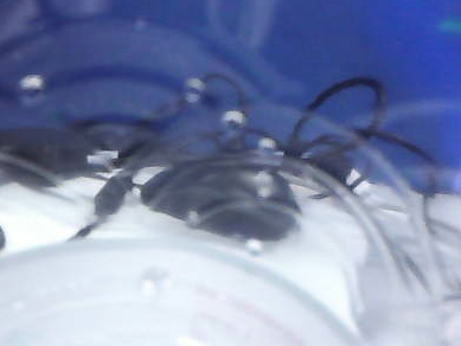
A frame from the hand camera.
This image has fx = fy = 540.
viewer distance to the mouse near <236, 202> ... 33.0 centimetres
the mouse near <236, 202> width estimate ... 4.4 centimetres
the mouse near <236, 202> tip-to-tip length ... 10.1 centimetres
